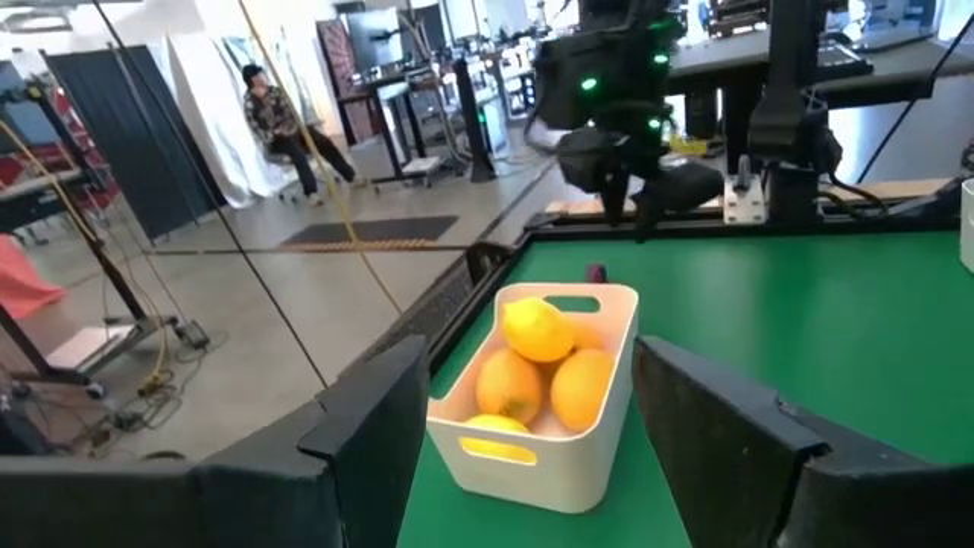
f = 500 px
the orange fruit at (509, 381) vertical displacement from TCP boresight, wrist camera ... down: 6.5 inches
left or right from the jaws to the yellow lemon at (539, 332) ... right
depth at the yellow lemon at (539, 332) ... 16.2 inches
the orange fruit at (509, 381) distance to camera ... 16.1 inches
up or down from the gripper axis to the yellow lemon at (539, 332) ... down
